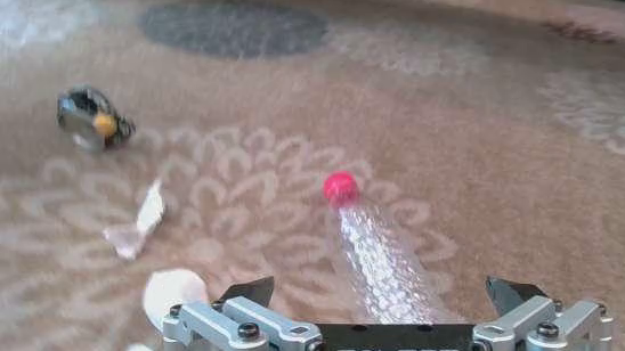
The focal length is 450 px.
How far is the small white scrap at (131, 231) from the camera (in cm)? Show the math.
True span: about 5.7 cm
Opposite edges: (114, 248), (163, 201)
Apparent span = sqrt((163 - 114)^2 + (248 - 201)^2) = 68 px
Distance = focal length * true span / apparent span = 450 * 5.7 / 68 = 37.7 cm
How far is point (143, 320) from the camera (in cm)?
32.2
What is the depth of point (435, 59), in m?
0.85
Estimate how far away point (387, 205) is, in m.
0.47
